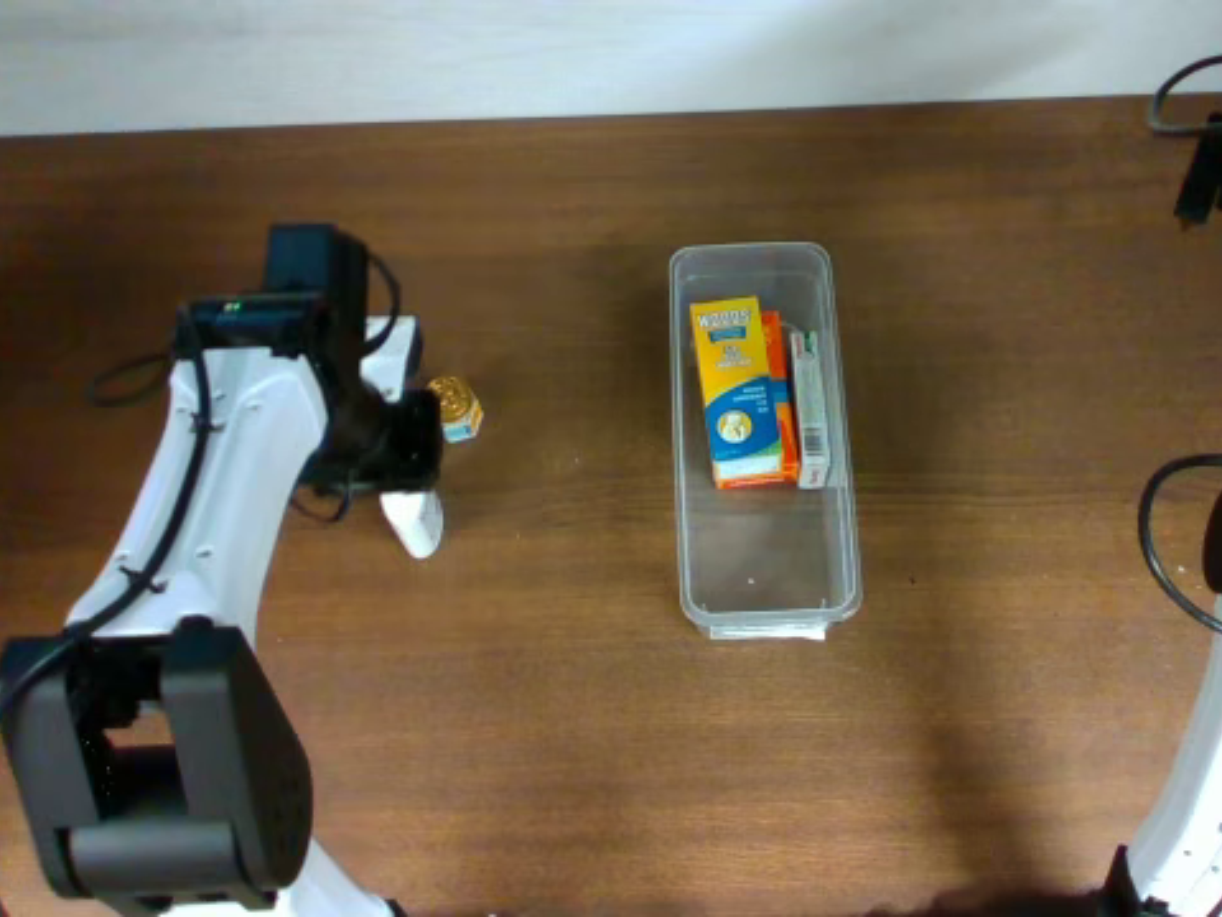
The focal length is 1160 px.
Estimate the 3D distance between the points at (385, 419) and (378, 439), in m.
0.015
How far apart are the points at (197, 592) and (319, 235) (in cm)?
28.4
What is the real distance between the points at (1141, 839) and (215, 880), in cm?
52.1
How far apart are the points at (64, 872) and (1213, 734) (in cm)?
56.5
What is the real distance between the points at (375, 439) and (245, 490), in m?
0.214
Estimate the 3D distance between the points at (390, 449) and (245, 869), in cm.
34.3
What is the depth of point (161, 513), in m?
0.505
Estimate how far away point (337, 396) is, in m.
0.638
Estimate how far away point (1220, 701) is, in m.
0.638
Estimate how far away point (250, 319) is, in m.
0.605
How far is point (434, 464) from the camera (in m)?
0.771
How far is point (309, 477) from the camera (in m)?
0.772
